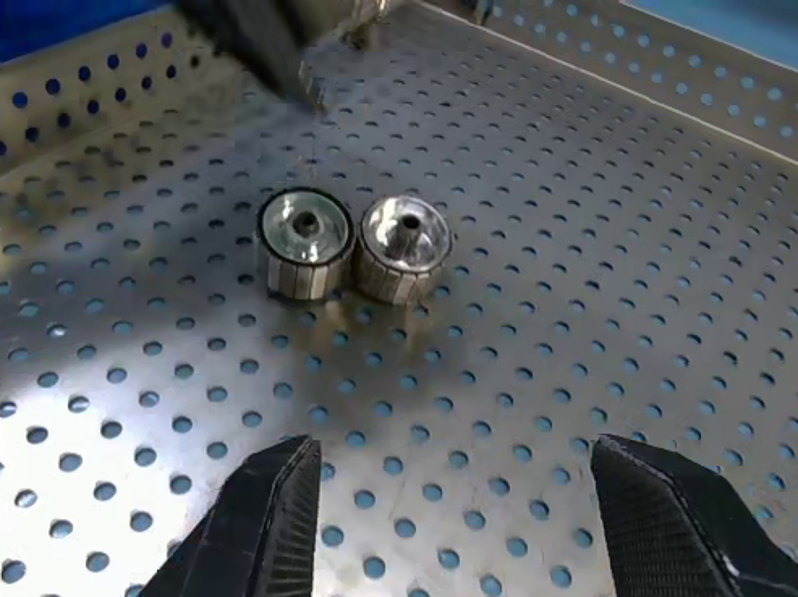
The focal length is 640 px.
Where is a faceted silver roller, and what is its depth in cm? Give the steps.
Position in the image: (407, 238)
Edges: (376, 299), (422, 200)
Span in pixels = √((422 - 376)² + (299 - 200)²) = 109 px
Real span ≈ 4.1 cm
Distance from the camera = focal length · real span / span in pixels = 640 · 4.1 / 109 = 24.1 cm
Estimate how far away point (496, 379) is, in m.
0.229
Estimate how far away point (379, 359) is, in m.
0.230
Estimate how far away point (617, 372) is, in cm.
23.7
